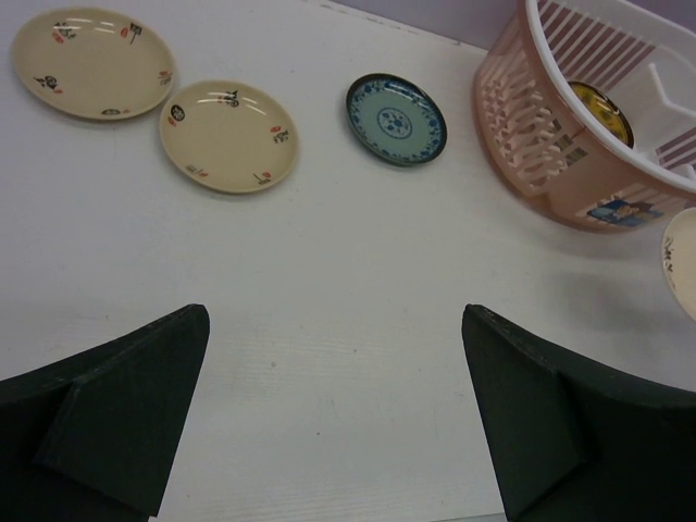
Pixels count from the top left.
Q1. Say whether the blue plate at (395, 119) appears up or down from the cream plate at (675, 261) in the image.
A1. Up.

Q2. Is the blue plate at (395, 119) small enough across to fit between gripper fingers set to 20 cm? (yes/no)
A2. Yes.

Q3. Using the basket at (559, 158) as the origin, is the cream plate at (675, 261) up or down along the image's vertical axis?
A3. Down.

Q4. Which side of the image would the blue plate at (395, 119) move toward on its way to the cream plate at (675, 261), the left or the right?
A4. Right.

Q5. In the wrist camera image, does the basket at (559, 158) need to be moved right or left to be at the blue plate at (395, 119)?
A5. Left.

